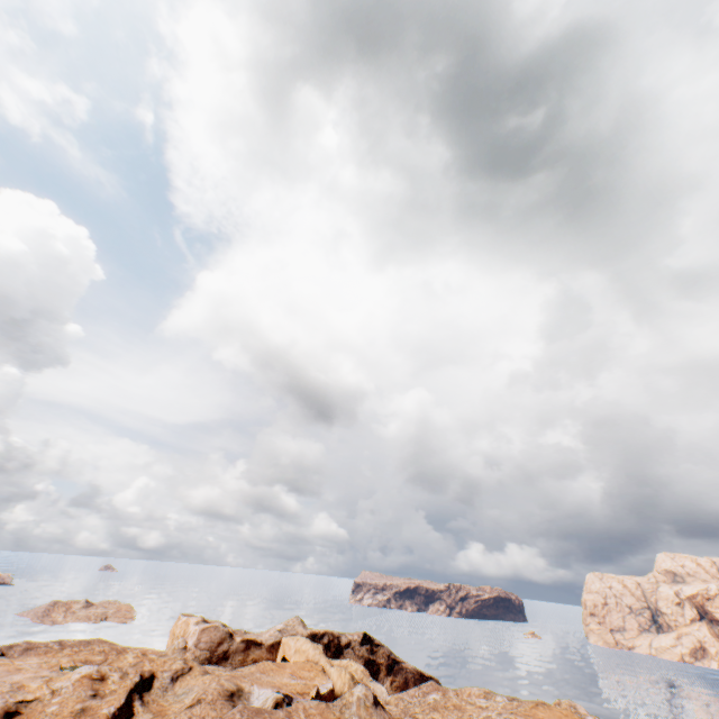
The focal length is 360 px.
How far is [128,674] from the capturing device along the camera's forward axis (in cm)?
3556

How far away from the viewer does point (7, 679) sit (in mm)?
32750

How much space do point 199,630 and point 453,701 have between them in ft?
138

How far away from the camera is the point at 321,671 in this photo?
4941 centimetres

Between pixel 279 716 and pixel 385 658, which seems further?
pixel 385 658

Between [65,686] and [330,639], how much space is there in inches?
1924

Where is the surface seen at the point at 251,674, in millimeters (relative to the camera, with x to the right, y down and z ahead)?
(-13928, 40486, 46188)

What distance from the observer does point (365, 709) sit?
31.2 m

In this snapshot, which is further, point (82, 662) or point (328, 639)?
point (328, 639)

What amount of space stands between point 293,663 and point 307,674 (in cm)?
416

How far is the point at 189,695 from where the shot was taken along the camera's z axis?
114 feet

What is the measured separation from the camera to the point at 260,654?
197ft

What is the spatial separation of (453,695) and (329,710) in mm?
17656

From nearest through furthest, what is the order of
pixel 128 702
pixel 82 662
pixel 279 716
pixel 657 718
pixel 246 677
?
pixel 279 716 < pixel 128 702 < pixel 246 677 < pixel 82 662 < pixel 657 718

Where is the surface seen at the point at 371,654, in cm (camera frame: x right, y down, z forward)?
(234, 5840, 7119)

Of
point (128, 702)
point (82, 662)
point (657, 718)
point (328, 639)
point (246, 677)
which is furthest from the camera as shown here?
point (657, 718)

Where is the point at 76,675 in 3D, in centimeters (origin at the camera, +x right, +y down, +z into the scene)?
(-2616, 2928, 3328)

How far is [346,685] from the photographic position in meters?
51.2

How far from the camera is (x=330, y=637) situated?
69250 millimetres

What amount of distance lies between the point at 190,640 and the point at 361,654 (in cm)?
3235

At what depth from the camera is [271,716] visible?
2817 cm

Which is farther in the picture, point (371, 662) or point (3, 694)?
point (371, 662)

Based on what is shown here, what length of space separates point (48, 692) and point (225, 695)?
15.5m
